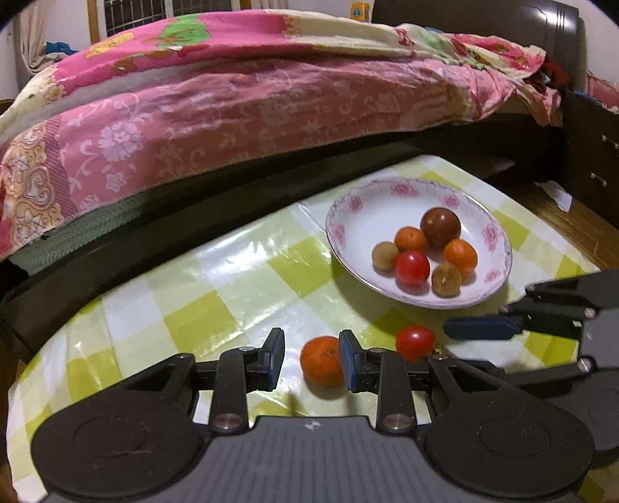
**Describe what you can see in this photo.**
A black robot gripper reaches over a surface covered with a green and white checked cloth, with an orange round fruit near its jaws. A white plate with a pink pattern holds several small round items, and another robot arm is at the right. Behind them is a dark bed frame with pink floral bedding.

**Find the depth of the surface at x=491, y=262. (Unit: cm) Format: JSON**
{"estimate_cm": 23.8}

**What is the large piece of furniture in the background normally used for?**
Sleeping

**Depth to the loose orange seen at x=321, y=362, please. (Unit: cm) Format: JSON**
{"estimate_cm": 17.7}

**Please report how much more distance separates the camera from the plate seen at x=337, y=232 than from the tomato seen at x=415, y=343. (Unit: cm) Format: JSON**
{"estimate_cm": 7.7}

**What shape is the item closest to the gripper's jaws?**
Round, like a ball

